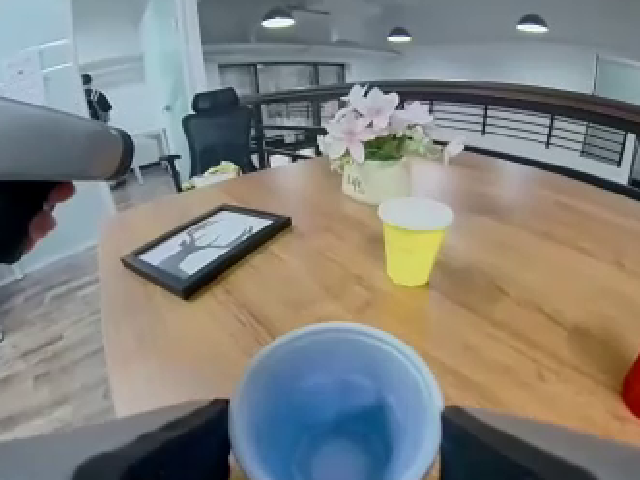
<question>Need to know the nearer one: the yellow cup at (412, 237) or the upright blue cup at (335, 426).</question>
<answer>The upright blue cup, by the look of it.</answer>
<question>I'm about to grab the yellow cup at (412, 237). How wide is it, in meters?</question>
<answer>My estimate is 0.06 meters.</answer>
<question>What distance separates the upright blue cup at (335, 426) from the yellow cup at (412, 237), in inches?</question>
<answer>Around 8 inches.</answer>
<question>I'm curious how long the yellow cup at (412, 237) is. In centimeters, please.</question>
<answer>around 9 centimeters</answer>
